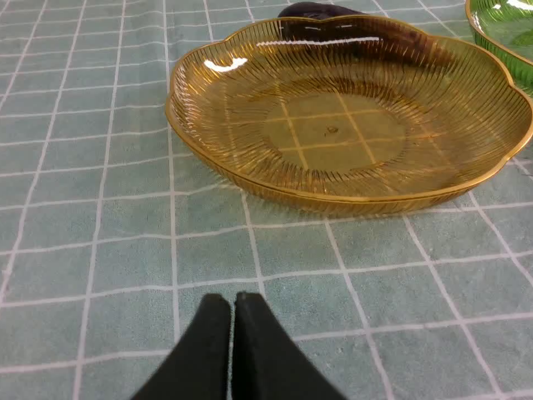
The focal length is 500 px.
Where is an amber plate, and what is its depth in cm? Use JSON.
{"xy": [220, 166], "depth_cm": 30.0}
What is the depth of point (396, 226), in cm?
30.3
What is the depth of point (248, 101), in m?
0.41
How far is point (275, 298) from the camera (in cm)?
26.6
